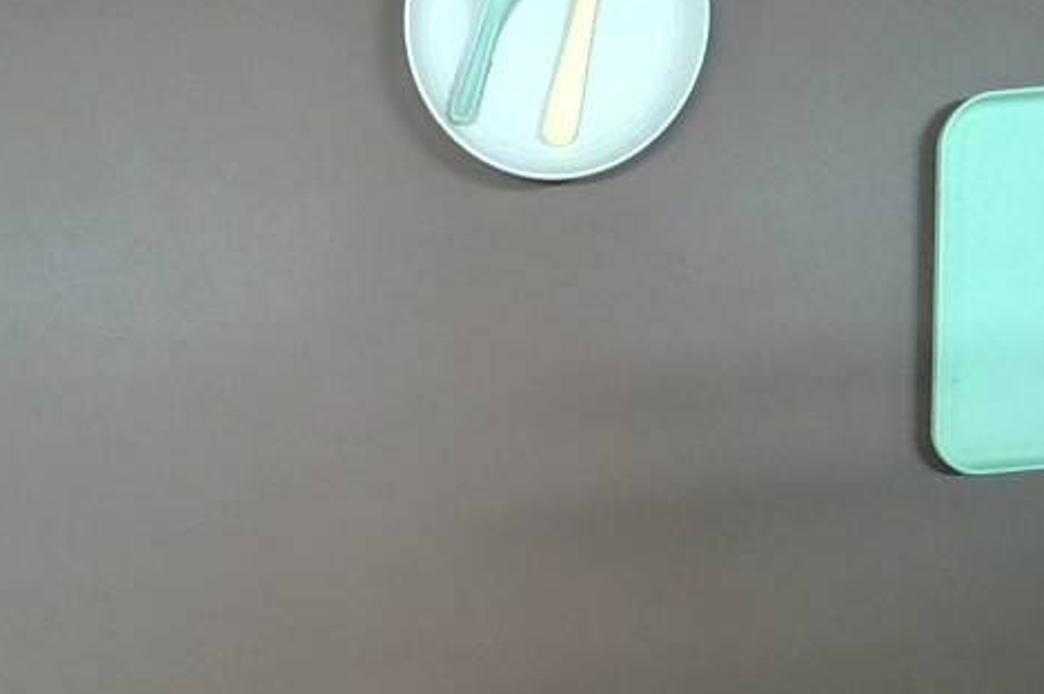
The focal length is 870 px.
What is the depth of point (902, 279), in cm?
61.5
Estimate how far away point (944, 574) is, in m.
0.655
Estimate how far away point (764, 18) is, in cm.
58.3
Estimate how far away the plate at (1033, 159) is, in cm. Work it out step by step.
Physical size: about 26.7 cm
Opposite edges: (1030, 90), (1030, 468)
Size in the image = 468 - 90 = 378 px
Depth = focal length * physical size / size in the image = 870 * 26.7 / 378 = 61.5 cm
